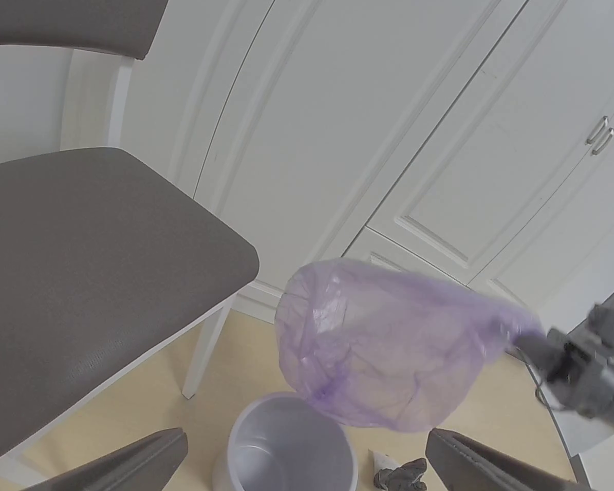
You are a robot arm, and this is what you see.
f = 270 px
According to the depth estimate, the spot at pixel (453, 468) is 5.7 centimeters from the camera.
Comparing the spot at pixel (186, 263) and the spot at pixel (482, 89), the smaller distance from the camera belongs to the spot at pixel (186, 263).
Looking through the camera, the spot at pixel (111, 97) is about 37.3 centimeters away.
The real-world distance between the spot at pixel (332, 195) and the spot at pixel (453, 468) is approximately 58.7 centimeters.
